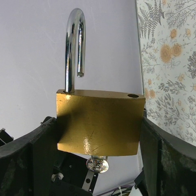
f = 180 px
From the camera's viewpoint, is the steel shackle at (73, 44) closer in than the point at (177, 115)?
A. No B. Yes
B. Yes
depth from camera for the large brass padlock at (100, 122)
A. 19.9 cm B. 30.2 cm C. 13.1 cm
C. 13.1 cm
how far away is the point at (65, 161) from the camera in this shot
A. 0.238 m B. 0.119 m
A. 0.238 m
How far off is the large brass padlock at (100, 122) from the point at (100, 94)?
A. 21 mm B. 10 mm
A. 21 mm
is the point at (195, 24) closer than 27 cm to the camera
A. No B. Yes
A. No
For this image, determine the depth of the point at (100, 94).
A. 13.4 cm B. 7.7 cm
A. 13.4 cm
